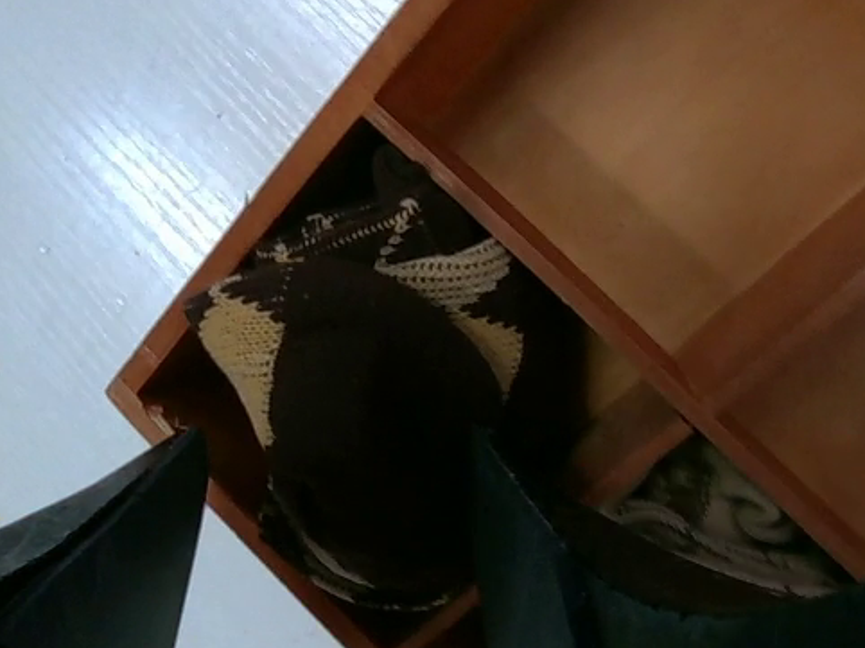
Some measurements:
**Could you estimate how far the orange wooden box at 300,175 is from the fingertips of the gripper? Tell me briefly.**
2.2 inches, roughly.

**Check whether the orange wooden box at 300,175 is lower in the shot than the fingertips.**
No.

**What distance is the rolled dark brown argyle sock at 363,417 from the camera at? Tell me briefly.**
The rolled dark brown argyle sock at 363,417 sits about 4.8 inches away.

